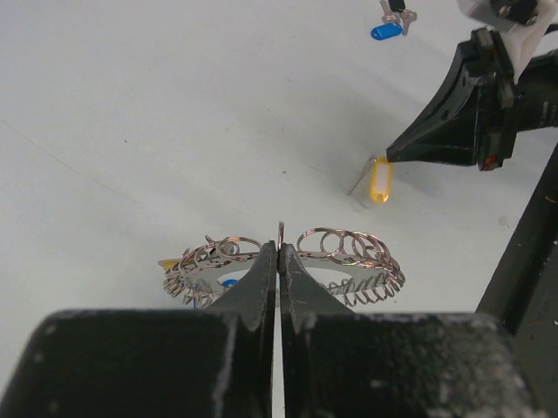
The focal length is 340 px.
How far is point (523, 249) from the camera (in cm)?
38.0
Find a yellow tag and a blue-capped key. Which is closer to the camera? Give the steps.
Yellow tag: pixel (382, 169), depth ~ 34.5 cm
Blue-capped key: pixel (382, 32), depth ~ 48.1 cm
Compare the depths: 34.5 < 48.1
Closer to the camera: yellow tag
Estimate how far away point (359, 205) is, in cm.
37.7
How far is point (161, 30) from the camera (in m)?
0.451
